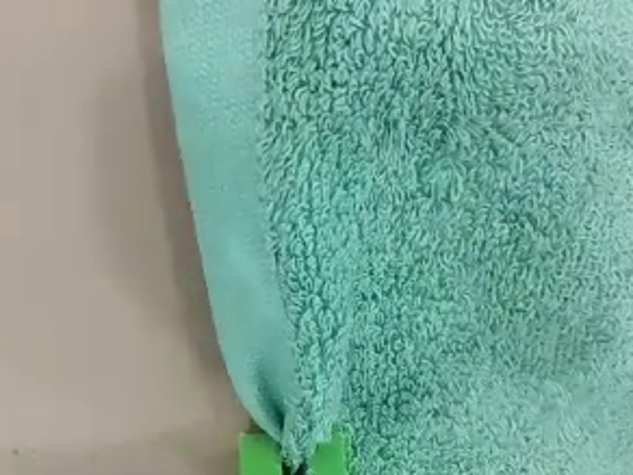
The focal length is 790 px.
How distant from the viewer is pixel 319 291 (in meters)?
0.132

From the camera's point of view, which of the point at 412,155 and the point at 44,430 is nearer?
the point at 412,155

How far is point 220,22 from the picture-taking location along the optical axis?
12.5cm

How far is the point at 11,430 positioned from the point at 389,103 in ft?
0.323

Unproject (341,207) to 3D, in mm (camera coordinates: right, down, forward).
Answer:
(4, -5, 129)

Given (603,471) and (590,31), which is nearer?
(590,31)

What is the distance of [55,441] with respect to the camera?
15.1 centimetres

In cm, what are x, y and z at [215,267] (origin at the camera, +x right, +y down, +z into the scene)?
(-1.7, 0.5, 13.1)

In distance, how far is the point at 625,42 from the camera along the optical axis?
0.420 feet

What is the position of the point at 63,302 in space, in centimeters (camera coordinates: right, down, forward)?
(-4.7, 1.2, 14.2)

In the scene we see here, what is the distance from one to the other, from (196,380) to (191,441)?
1.4 centimetres

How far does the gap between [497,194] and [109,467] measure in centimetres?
9.4

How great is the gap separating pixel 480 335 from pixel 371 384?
2.1 cm

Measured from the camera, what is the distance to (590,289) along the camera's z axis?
139mm

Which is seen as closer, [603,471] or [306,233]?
[306,233]

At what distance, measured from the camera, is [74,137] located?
5.21 inches

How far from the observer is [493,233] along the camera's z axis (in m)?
0.133

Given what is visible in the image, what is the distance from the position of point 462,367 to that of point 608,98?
0.179 feet

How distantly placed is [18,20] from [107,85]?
1.9cm

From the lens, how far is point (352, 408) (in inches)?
5.51

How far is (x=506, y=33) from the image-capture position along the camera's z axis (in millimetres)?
126
